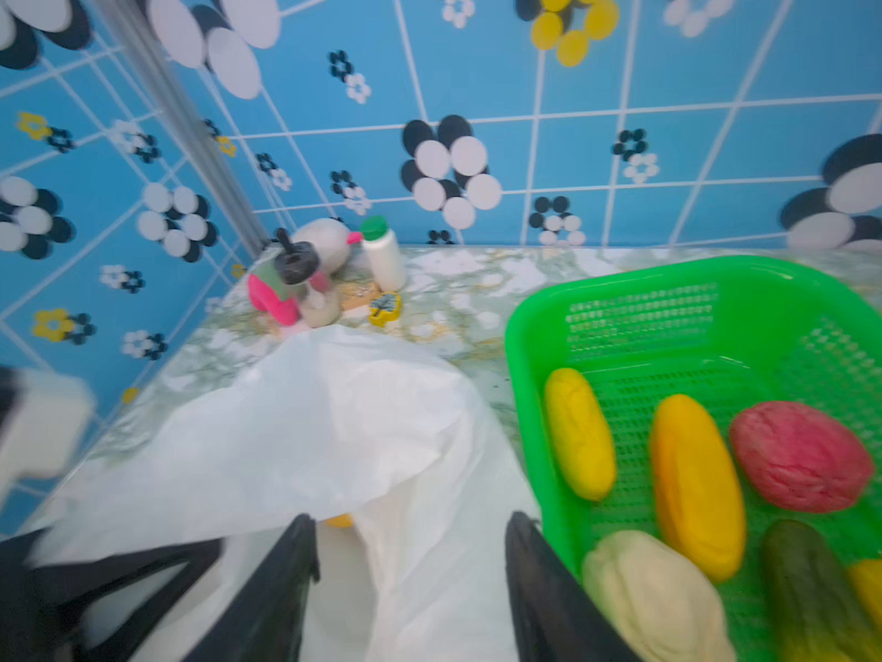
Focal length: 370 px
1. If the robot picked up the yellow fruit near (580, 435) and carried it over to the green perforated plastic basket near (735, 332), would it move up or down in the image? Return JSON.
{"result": "up"}
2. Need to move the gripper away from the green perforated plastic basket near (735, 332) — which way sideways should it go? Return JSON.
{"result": "left"}
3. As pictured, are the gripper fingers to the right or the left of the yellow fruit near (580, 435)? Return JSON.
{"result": "left"}
